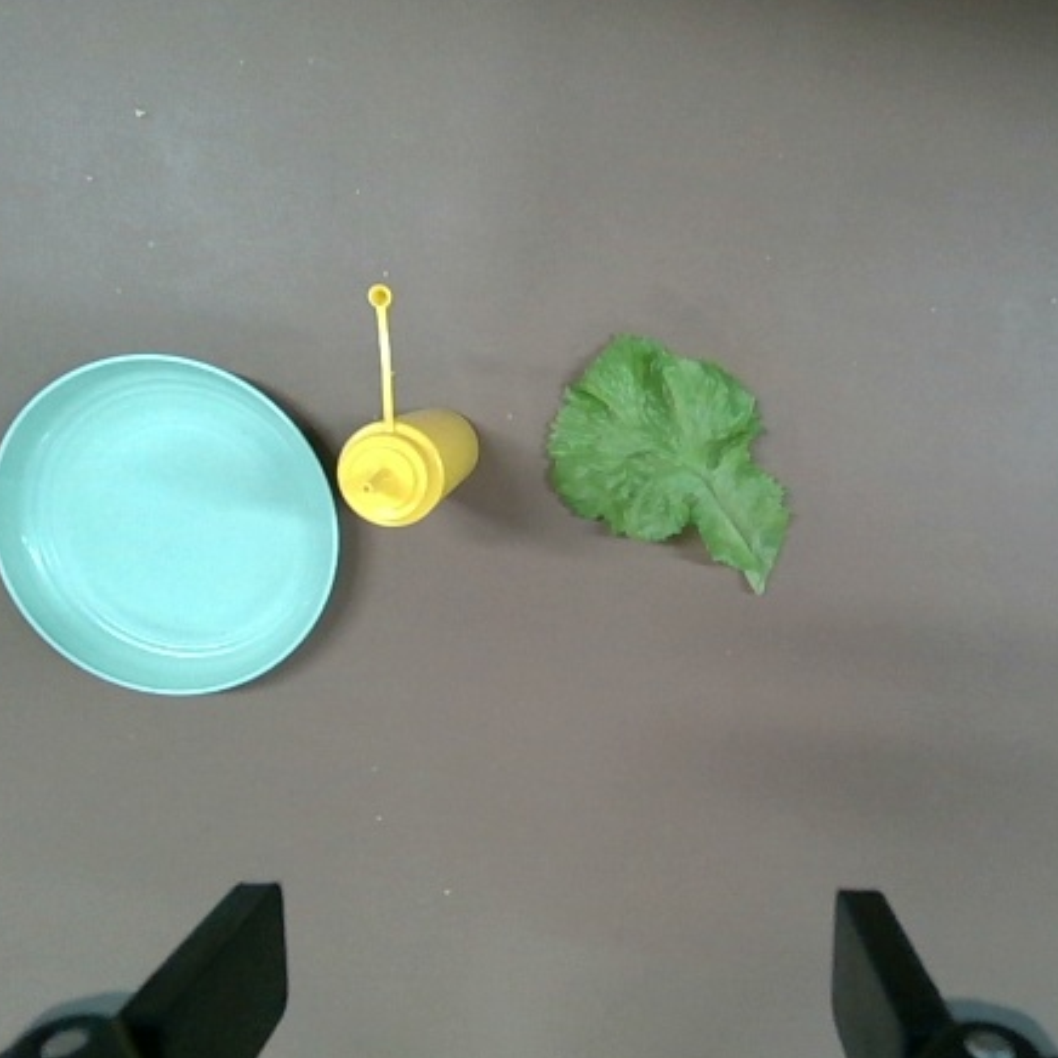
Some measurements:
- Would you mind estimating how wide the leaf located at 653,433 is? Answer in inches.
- 5.4in
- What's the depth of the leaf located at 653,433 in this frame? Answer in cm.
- 52.9cm
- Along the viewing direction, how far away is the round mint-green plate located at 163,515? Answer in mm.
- 552mm
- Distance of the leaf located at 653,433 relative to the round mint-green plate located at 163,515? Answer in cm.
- 29.3cm
